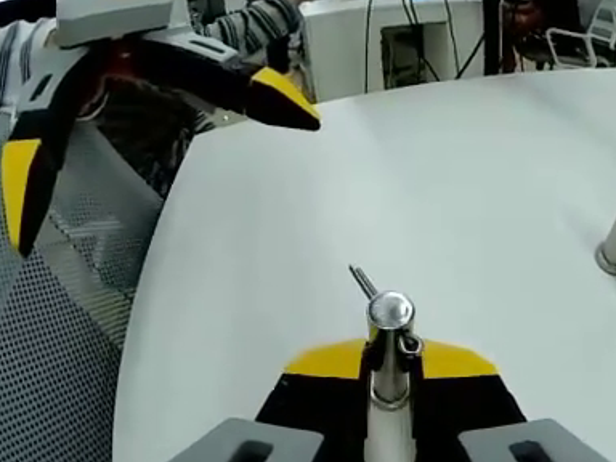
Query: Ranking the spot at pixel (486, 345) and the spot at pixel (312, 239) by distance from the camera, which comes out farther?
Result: the spot at pixel (312, 239)
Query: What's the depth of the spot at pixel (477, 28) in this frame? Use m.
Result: 1.426 m
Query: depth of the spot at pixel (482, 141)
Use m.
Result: 0.262 m
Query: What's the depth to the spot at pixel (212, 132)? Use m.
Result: 0.403 m
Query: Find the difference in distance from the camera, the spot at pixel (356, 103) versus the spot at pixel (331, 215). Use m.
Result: 0.148 m
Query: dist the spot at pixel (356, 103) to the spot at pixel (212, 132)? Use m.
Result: 0.182 m
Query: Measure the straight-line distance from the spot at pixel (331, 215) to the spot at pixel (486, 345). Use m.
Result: 0.132 m
